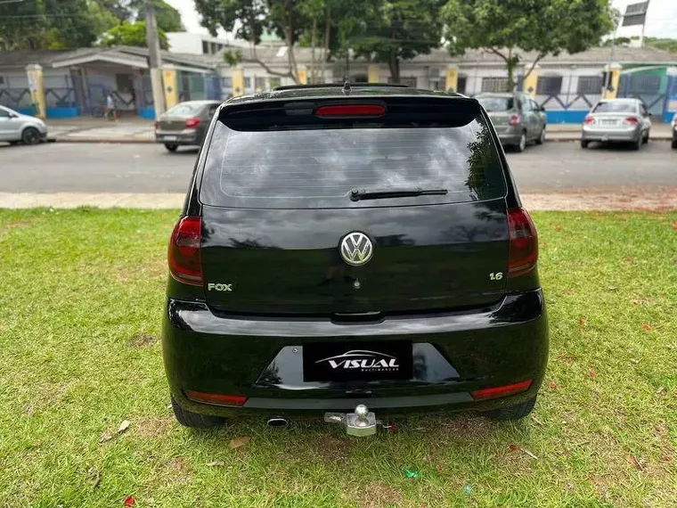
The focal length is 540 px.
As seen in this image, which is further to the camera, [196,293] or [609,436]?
[609,436]

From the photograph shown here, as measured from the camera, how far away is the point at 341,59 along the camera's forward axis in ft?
98.2

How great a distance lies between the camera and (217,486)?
2.41m

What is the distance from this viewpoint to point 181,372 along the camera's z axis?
2.31 m

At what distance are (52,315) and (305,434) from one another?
2.50 metres

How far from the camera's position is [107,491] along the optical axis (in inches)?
93.7

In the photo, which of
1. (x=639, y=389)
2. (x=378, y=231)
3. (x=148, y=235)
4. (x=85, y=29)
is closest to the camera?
(x=378, y=231)

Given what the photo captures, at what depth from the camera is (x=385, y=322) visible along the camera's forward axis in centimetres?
223

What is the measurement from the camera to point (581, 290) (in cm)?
451

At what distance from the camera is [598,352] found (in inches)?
139

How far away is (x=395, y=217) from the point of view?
219cm

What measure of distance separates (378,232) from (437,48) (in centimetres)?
3047

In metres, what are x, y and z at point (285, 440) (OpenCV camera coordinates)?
(-0.27, 0.94, 2.71)

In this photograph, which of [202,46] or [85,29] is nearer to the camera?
[85,29]

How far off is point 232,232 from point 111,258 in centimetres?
382

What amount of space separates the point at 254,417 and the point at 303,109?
137 cm

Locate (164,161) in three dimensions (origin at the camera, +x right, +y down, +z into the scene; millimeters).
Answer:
(-4562, -2415, 14062)

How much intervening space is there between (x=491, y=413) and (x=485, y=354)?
2.11ft

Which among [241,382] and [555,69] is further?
[555,69]

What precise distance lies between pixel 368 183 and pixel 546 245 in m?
4.10

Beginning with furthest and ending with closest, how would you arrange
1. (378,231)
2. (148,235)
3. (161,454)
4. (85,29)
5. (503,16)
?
(85,29), (503,16), (148,235), (161,454), (378,231)

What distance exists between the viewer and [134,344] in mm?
3715

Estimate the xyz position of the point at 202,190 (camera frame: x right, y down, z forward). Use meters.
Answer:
(-0.58, -0.27, 2.30)
